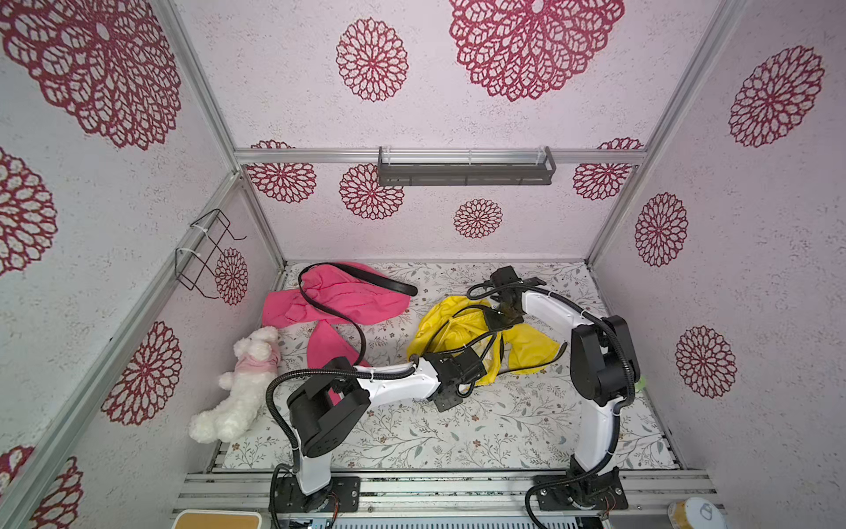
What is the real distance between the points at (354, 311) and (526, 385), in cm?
54.9
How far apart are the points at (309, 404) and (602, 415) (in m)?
0.492
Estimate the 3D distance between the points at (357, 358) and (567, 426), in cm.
58.9
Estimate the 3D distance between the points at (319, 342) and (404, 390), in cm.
50.9
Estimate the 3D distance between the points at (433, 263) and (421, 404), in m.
0.541
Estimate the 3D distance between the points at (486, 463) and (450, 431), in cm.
11.1
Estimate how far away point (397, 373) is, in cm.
55.8
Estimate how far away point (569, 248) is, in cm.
124.0
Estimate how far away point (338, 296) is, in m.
1.053
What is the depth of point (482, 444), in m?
0.827
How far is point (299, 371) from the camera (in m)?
0.455
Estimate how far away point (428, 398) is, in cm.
63.1
